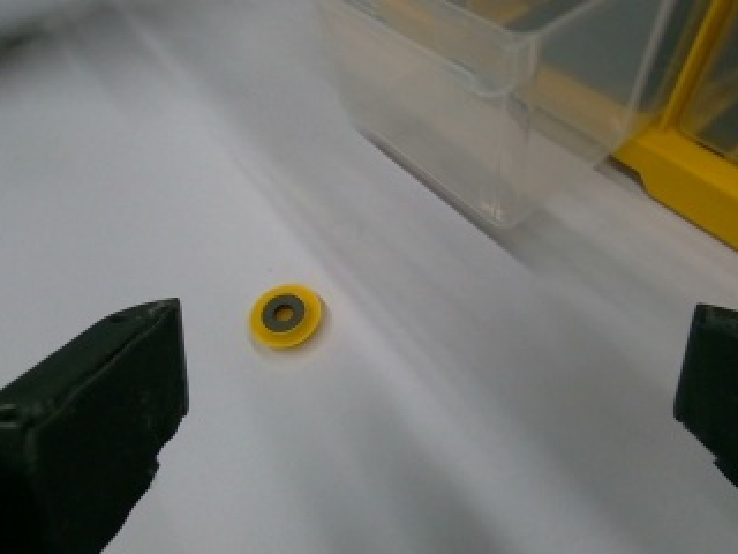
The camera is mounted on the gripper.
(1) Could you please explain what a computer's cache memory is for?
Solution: Cache memory keeps frequently used data close to the processor so that it can be reached more quickly.
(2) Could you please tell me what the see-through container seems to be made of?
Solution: It seems to be made of clear plastic.
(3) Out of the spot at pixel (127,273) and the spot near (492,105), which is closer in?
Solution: spot near (492,105)
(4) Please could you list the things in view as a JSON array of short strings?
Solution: ["small yellow disc with a grey ring", "clear bin", "yellow frame", "white surface", "two dark gripper jaws"]
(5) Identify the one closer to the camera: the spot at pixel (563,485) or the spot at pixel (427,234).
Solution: spot at pixel (563,485)
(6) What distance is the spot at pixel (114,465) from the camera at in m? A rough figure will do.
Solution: 0.07
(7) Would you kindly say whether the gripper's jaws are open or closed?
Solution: The gripper's jaws are open, with a wide gap between them.
